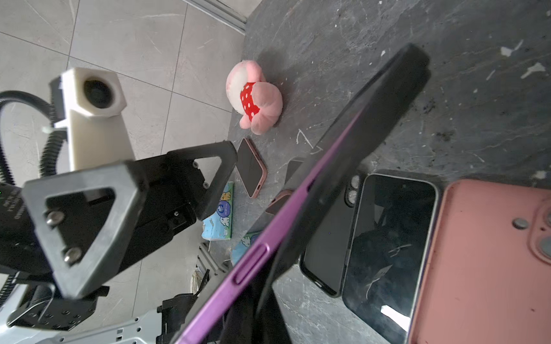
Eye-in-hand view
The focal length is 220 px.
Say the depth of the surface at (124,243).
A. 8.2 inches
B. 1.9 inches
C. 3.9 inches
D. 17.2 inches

C

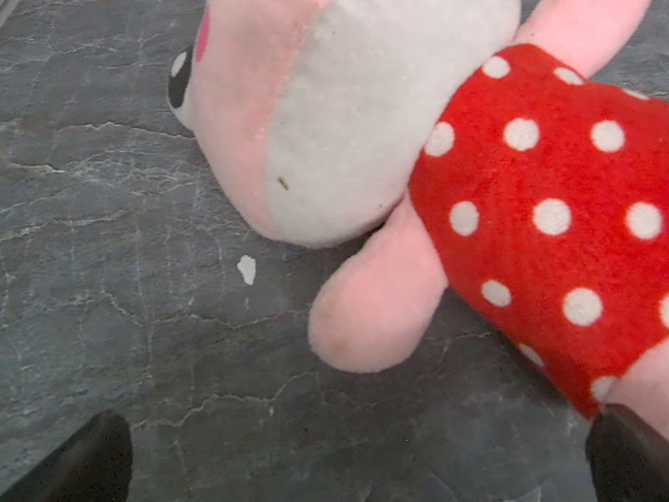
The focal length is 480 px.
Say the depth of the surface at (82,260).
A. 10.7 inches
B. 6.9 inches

B

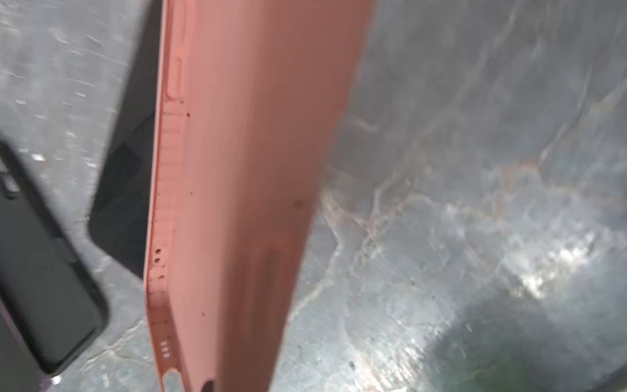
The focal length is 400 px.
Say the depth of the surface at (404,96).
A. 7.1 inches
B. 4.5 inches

A

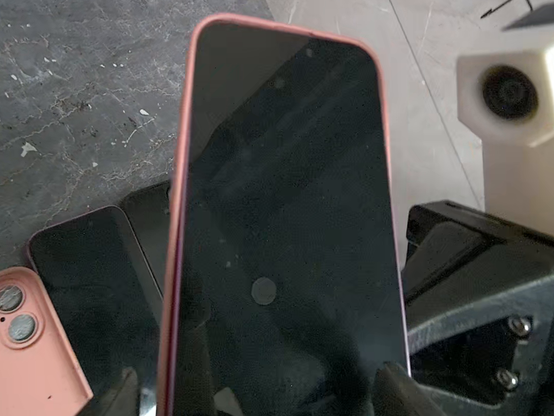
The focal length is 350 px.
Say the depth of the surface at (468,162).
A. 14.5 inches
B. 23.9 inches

B

